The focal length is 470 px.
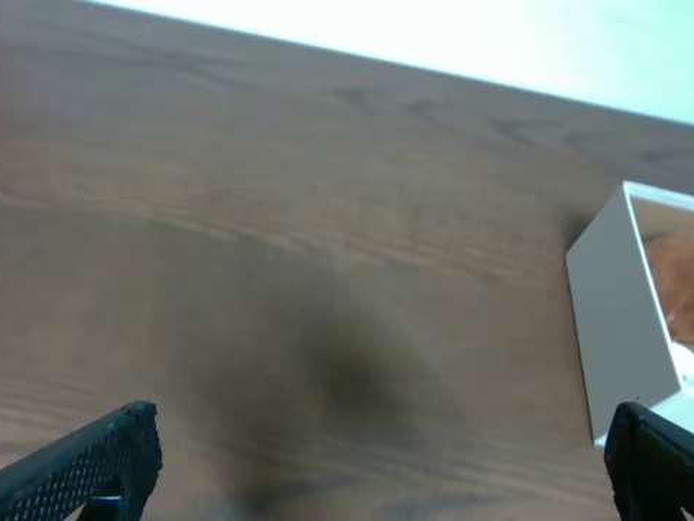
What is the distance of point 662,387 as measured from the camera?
0.272 m

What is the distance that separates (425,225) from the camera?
45.3 cm

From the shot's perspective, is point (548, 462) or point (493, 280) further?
point (493, 280)

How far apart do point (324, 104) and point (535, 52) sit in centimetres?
28.3

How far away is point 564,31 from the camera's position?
559 millimetres

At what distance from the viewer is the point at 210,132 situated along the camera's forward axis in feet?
1.621

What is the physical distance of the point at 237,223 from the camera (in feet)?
1.391

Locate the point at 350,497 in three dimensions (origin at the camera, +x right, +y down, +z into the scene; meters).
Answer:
(0.003, 0.152, 0.300)

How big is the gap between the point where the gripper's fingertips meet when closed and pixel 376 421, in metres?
0.250

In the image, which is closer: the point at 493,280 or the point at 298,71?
the point at 493,280

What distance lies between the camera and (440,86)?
60.6 centimetres

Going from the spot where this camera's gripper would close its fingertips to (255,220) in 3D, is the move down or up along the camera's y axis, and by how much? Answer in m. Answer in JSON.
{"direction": "up", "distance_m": 0.070}

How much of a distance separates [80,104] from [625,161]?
624 mm

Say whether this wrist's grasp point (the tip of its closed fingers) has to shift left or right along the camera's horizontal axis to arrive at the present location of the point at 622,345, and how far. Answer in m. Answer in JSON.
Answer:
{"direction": "right", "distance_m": 0.193}

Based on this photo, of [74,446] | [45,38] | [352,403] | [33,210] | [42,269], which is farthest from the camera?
[45,38]

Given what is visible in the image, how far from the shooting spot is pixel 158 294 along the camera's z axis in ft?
1.219

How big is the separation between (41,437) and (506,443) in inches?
12.12

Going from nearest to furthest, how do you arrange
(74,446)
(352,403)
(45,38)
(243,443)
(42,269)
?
1. (74,446)
2. (243,443)
3. (352,403)
4. (42,269)
5. (45,38)

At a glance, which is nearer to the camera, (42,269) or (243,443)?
(243,443)

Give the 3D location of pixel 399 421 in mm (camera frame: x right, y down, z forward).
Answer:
(38, 115, 333)

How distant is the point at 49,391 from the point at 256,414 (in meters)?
0.135

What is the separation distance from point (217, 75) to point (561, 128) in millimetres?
429

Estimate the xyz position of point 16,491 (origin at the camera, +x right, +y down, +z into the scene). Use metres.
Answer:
(-0.045, 0.031, 0.066)

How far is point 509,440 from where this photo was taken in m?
0.334

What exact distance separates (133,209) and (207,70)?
9.01 inches

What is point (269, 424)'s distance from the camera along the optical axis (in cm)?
32.1

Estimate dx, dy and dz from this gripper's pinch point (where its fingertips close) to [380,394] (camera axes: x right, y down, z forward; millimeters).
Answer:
(20, 64, 249)
